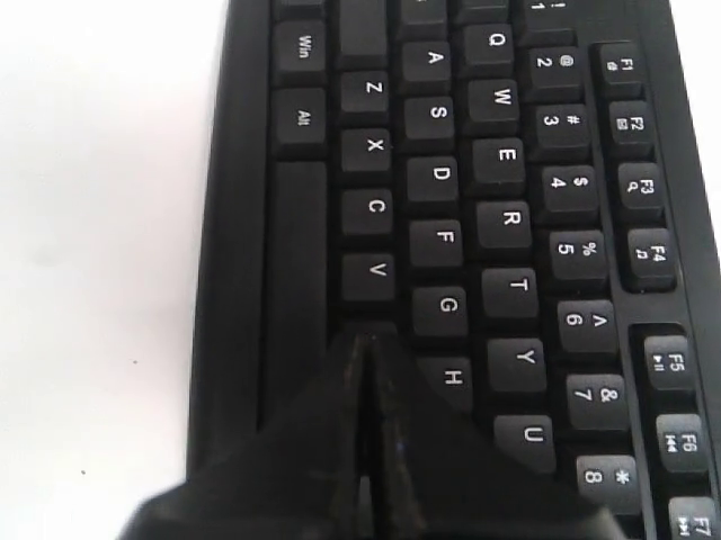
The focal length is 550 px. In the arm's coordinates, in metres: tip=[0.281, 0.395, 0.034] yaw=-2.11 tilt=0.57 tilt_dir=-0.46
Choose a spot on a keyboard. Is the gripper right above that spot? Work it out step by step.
Keyboard: pixel (438, 170)
Where the gripper would land: (368, 397)
Offset right in the picture ≈ 0.020 m
Offset up in the picture ≈ 0.063 m
Picture right, in the arm's axes = (cos(yaw), sin(yaw)) = (cos(-2.11), sin(-2.11)) = (-0.513, -0.858)
Picture up, in the arm's axes = (-sin(yaw), cos(yaw)) = (0.858, -0.513)
Move = offset right × picture right + offset up × picture up = 0.020 × (-0.513, -0.858) + 0.063 × (0.858, -0.513) = (0.044, -0.049) m
New position = tip + move = (0.281, 0.395) + (0.044, -0.049) = (0.325, 0.346) m
Distance to move = √(0.044² + (-0.049)²) = 0.066 m
Lined up (within 0.02 m)? 0.066 ≥ 0.02, so no
